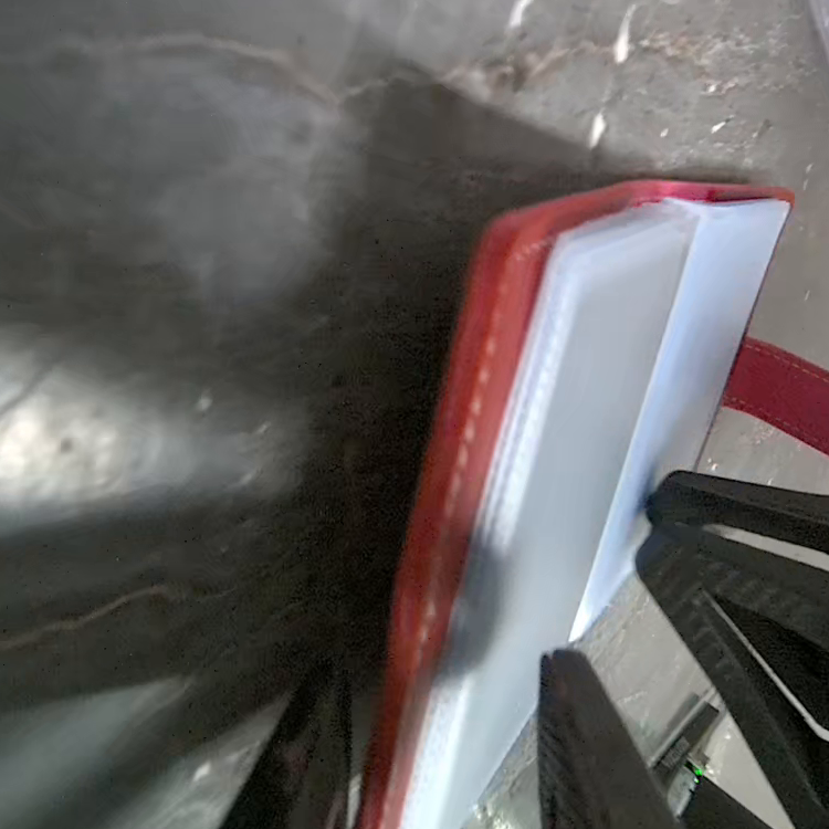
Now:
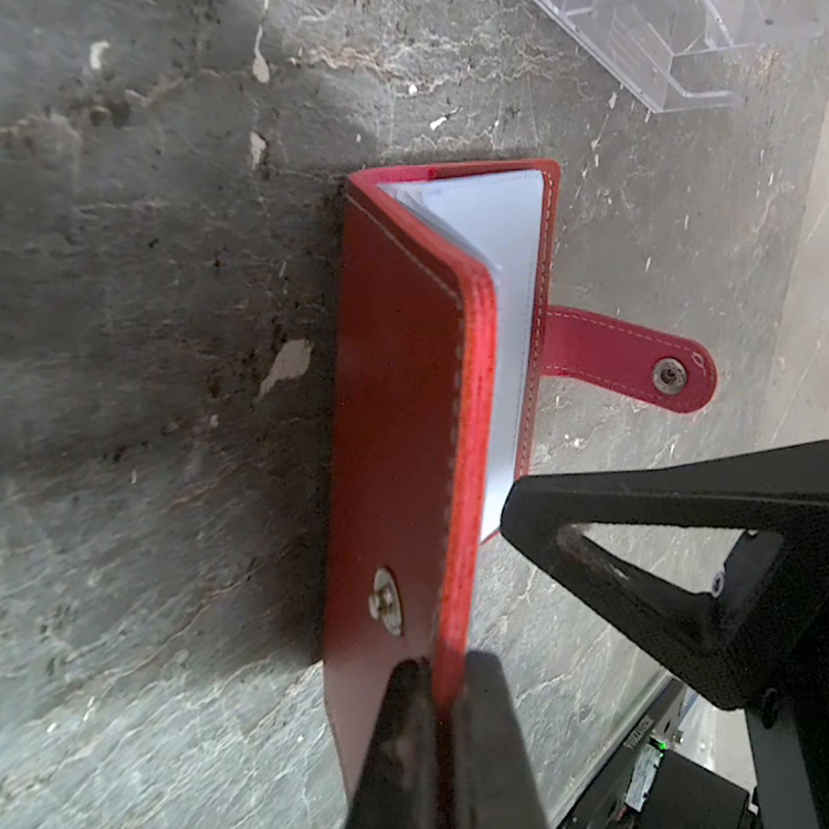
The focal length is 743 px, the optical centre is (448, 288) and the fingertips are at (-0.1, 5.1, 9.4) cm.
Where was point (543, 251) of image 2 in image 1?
[763, 282]
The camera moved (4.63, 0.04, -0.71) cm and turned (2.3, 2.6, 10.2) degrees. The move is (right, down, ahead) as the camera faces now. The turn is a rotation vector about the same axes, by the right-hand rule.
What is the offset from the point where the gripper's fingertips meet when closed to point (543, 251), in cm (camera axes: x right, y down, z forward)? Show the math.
Same point in image 1: (763, 282)
Lens distortion: small
With the camera's turn undone = (763, 282) rotated by (-2.3, -2.6, -10.2) degrees = (721, 260)
Parallax in x = 721 - 543 = 178 px
Pixels from centre = 721 - 448 = 273 px
Depth = (focal length · move right - pixels from centre · move ahead) / parallax = (743 · 4.63 - 273 · (-0.71)) / 178 = (3440.09 - (-193.83)) / 178 = 3633.92 / 178 = 20.4 cm
Right of the camera = (x - centre x) · depth / focal length = (543 - 448) · 20.4 / 743 = 2.6 cm
Down from the camera = (y - centre y) · depth / focal length = (251 - 288) · 20.4 / 743 = -1.0 cm
Offset = (right, down, depth) - fingertips = (2.6, -1.0, 20.4) - (-0.1, 5.1, 9.4) = (2.7, -6.1, 11.0) cm
If I closed now, would that point be between the fingertips? no
